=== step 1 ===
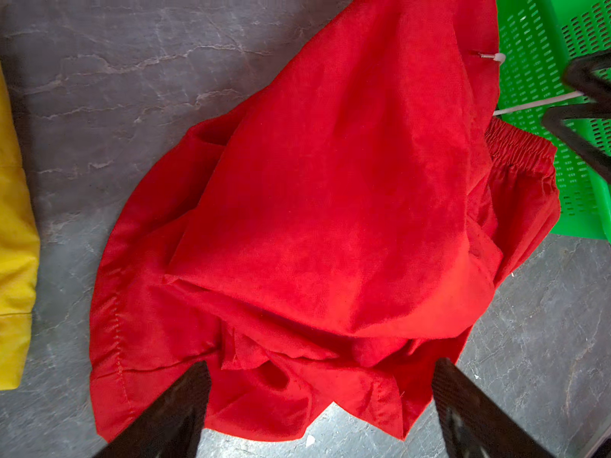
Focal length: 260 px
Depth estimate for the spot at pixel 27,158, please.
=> roughly 7.7 in
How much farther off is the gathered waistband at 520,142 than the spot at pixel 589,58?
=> roughly 3.9 in
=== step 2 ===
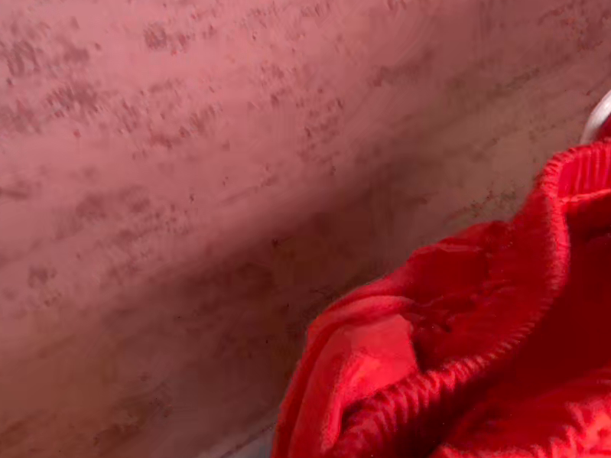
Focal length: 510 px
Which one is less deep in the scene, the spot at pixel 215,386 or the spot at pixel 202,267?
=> the spot at pixel 202,267
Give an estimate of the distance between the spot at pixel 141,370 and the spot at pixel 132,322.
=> roughly 2.0 in
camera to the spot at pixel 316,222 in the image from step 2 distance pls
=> roughly 18.7 in
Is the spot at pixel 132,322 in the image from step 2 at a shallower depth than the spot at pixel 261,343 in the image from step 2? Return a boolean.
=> true
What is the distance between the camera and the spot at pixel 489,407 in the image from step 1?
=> roughly 2.6 in
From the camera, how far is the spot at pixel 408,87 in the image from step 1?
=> roughly 6.6 in
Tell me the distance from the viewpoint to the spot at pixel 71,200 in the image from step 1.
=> roughly 7.9 in
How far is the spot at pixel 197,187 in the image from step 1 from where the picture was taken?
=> roughly 8.6 in
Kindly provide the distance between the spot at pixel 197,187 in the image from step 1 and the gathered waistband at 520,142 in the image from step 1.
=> roughly 12.6 in
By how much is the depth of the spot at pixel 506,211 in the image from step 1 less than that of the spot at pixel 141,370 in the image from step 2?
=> 8.2 in
